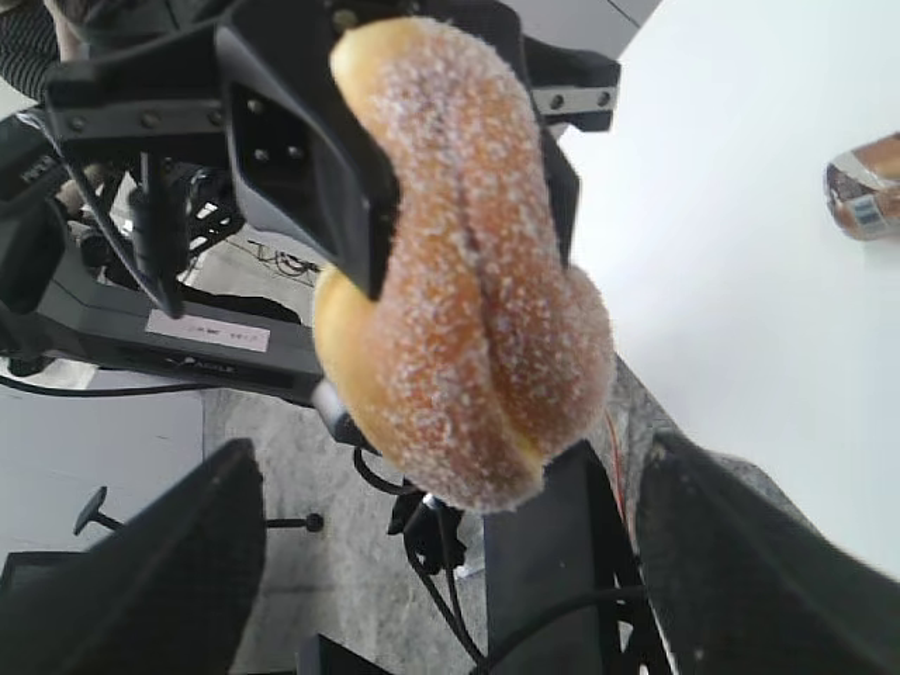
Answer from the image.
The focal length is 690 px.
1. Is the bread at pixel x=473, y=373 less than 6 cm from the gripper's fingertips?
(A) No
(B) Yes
B
